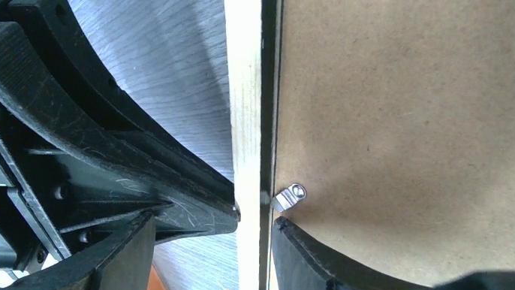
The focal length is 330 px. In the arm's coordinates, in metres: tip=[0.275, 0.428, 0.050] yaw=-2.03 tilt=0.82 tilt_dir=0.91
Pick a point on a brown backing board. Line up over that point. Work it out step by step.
Brown backing board: pixel (409, 140)
Going straight down, the gripper lands at: (219, 218)
Offset right in the picture ≈ 0.057 m
Offset up in the picture ≈ 0.061 m
Picture right, in the arm's axes = (cos(yaw), sin(yaw)) = (cos(-2.03), sin(-2.03)) = (-0.443, -0.896)
Picture up, in the arm's axes = (-sin(yaw), cos(yaw)) = (0.896, -0.443)
Move = offset right × picture right + offset up × picture up = 0.057 × (-0.443, -0.896) + 0.061 × (0.896, -0.443) = (0.029, -0.078) m
Target = tip + move = (0.275, 0.428) + (0.029, -0.078) = (0.304, 0.350) m
Distance to move = √(0.029² + (-0.078)²) = 0.083 m
Lined up to begin with (within 0.02 m)? 0.083 ≥ 0.02, so no
